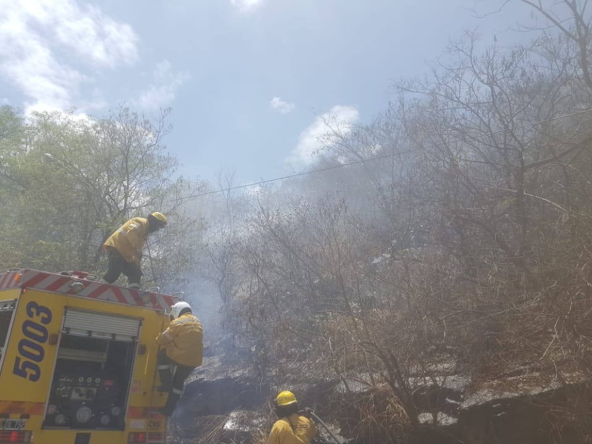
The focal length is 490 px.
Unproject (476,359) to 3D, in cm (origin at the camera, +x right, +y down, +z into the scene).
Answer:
(253, 193, 665)

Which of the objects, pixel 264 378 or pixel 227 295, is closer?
pixel 264 378

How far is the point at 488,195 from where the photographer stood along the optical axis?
8.84 m

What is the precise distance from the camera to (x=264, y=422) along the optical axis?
8.61 meters

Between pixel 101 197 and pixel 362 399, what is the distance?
40.0 feet

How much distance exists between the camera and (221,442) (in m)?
8.66

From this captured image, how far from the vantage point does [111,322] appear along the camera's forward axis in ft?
18.0

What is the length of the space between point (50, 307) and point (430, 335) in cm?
487

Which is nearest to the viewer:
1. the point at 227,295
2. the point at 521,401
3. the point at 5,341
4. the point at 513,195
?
the point at 5,341

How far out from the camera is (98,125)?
17099 millimetres

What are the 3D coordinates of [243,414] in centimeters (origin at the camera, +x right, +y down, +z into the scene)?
(-98, 359, 915)

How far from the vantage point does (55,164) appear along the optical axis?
53.8ft

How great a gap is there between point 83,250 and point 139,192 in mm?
2647

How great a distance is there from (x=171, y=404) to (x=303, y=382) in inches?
139

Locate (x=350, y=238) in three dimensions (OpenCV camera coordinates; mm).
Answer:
(1006, 311, 8837)

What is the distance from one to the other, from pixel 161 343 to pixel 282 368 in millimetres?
4176

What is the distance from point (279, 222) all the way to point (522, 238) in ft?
17.3

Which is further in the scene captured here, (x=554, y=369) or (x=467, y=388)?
(x=467, y=388)

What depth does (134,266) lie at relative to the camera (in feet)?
21.7

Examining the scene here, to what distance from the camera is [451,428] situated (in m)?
6.16

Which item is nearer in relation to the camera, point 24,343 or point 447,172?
point 24,343

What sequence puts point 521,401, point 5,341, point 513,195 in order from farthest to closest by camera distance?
1. point 513,195
2. point 521,401
3. point 5,341

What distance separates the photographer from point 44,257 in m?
15.0
